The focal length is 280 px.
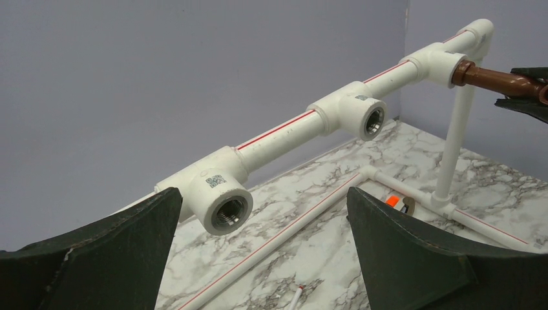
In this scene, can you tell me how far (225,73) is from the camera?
0.61 m

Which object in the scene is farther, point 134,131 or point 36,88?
point 134,131

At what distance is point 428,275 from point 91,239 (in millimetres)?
94

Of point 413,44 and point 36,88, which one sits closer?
point 36,88

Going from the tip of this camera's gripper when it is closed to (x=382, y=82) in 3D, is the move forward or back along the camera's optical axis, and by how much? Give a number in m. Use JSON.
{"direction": "forward", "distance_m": 0.137}

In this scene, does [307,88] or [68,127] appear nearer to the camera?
[68,127]

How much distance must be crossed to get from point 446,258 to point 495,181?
759 mm

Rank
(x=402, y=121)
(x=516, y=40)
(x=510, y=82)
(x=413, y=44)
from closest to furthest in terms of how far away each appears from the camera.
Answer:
(x=510, y=82) < (x=516, y=40) < (x=413, y=44) < (x=402, y=121)

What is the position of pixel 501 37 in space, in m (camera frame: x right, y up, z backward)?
(0.510, 0.273, -0.629)

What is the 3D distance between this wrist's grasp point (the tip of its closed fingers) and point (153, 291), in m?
0.07

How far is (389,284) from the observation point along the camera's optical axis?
0.316 feet

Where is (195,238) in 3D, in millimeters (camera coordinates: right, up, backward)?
(-196, -194, -674)

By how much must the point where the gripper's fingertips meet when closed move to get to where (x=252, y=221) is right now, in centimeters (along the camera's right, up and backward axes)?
(-5.1, -13.6, -53.7)

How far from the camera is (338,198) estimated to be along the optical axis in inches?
27.44

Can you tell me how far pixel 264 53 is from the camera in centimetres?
63.2

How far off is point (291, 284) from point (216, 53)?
487mm

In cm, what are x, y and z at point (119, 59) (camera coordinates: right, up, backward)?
(-28.3, 17.7, -49.9)

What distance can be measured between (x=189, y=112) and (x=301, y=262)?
396mm

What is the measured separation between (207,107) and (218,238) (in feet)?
1.00

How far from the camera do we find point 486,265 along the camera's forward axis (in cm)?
5.3

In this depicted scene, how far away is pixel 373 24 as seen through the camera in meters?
0.75

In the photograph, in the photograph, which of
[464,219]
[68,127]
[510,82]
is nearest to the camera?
[510,82]

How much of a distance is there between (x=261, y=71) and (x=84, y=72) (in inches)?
13.59

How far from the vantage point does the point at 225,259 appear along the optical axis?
607mm

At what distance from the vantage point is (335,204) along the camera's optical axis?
2.245ft

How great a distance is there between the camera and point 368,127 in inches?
9.91

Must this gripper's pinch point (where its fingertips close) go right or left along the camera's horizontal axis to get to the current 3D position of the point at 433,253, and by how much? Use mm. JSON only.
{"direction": "right", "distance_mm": 47}
